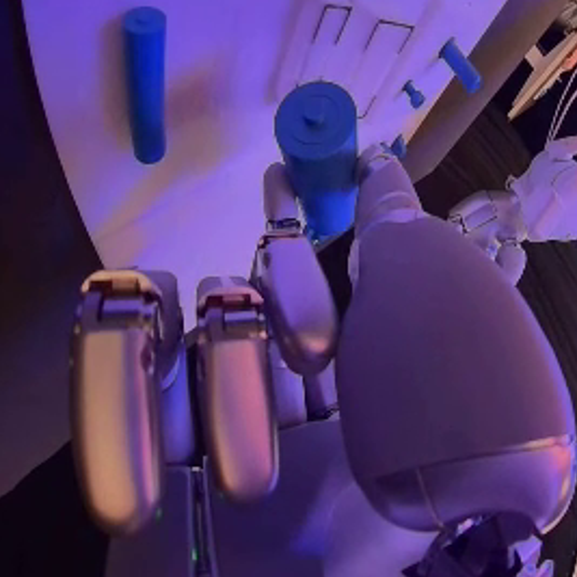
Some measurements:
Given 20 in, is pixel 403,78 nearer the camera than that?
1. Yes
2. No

1

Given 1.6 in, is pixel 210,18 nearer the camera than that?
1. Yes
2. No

2

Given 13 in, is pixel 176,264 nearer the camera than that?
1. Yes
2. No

1

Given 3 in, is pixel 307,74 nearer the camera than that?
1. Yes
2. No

2

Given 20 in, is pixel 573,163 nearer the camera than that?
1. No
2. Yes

2

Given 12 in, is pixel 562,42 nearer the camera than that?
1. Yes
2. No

2

